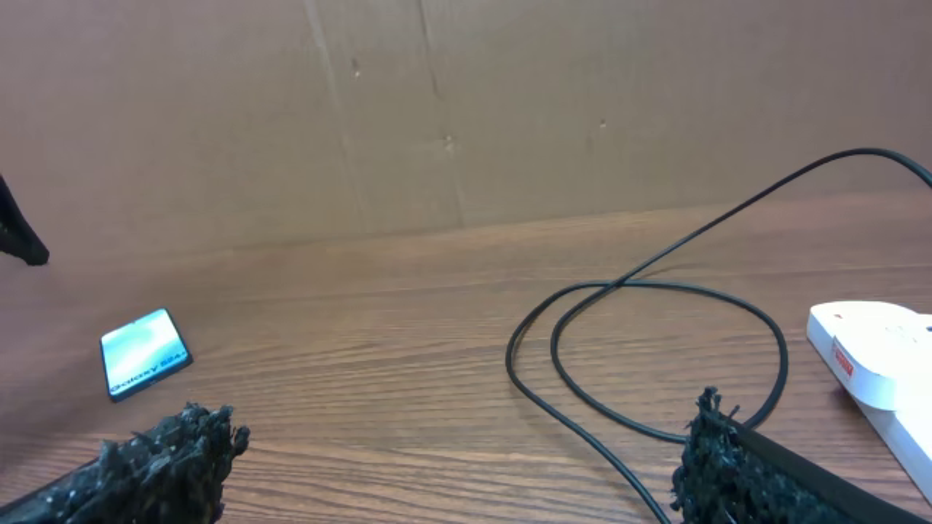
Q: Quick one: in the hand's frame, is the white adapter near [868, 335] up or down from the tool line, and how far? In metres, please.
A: Down by 0.080 m.
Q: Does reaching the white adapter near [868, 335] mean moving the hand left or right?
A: Right.
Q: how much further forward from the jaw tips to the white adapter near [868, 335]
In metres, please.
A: 0.157 m.
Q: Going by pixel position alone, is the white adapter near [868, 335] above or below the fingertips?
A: Above.
